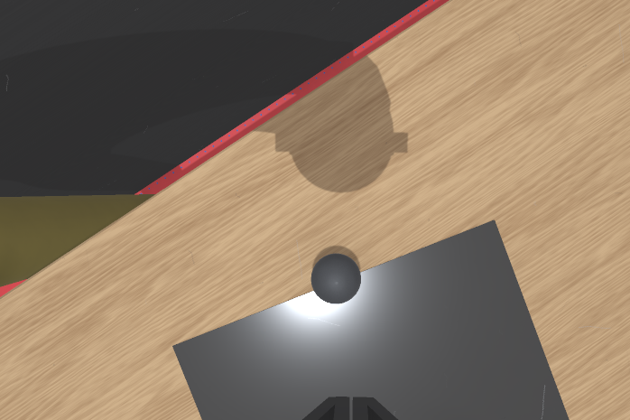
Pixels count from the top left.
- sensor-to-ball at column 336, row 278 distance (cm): 42.8
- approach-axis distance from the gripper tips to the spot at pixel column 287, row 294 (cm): 34.0
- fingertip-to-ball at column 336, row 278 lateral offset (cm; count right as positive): -1.4
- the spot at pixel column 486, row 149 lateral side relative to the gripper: right
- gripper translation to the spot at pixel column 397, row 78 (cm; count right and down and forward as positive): [4.0, -16.6, 34.0]
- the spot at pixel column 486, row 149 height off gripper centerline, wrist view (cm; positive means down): -10.3
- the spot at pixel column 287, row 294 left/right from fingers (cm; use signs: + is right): -5.9
